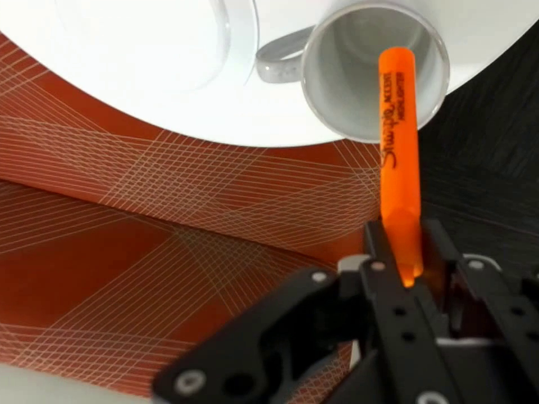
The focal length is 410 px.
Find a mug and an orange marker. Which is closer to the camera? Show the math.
Mug: at (365, 27), depth ≈ 33.1 cm
Orange marker: at (397, 73), depth ≈ 19.3 cm
Comparison: 19.3 < 33.1
Closer to the camera: orange marker
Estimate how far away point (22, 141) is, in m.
0.832
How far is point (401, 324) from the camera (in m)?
0.093
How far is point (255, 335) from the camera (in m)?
0.095
